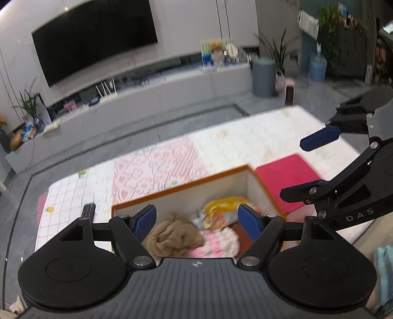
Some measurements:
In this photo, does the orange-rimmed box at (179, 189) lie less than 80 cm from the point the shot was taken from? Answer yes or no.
Yes.
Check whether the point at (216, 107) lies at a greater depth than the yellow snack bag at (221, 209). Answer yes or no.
Yes.
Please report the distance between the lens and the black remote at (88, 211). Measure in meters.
Roughly 0.455 m.
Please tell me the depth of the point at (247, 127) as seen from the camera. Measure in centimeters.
Roughly 65.1 cm.
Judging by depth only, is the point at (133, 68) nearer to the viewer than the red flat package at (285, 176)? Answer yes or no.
No.
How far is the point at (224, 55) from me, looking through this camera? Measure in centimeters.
Roughly 164.3 cm.
